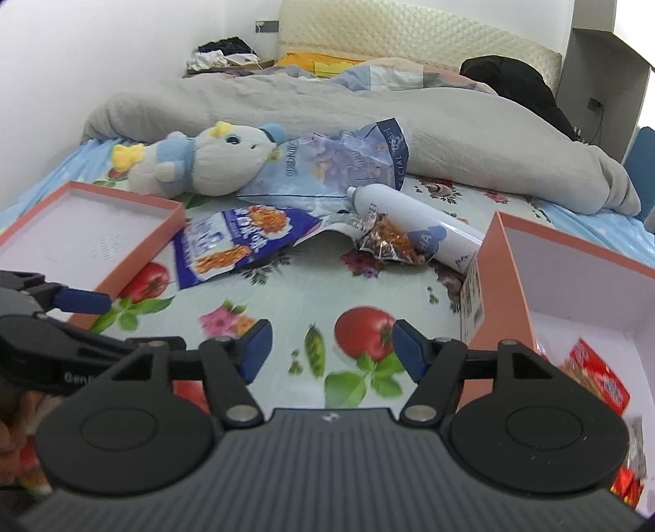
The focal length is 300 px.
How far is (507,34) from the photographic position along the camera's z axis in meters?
1.247

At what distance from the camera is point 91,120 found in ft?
2.026

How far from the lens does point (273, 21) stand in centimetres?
156.7

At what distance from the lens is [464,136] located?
1.835 ft

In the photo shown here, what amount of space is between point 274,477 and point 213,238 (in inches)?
13.09

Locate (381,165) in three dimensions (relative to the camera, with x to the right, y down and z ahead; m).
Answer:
(0.069, -0.125, 0.416)

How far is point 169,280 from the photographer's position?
307 millimetres

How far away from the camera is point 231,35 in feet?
5.487

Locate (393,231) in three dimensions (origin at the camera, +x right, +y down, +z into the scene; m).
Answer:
(0.074, -0.026, 0.366)

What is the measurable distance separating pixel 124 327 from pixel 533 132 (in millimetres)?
920

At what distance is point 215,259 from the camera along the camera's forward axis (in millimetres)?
326

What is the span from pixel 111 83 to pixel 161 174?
3.895 ft

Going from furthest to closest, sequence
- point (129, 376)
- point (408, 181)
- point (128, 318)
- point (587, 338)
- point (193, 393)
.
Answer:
point (408, 181) > point (587, 338) > point (128, 318) > point (193, 393) > point (129, 376)

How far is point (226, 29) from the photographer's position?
1.642 m

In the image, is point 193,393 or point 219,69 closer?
point 193,393

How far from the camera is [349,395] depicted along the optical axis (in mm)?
235

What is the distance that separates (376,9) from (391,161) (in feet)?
5.334

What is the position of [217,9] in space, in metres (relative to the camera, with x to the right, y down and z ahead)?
(-0.792, -1.669, 1.459)

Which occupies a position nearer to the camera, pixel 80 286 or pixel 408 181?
pixel 80 286

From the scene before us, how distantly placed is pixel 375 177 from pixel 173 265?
29.6cm

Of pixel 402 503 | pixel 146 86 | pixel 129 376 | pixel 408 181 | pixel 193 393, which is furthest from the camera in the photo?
pixel 146 86

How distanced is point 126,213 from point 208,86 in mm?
418
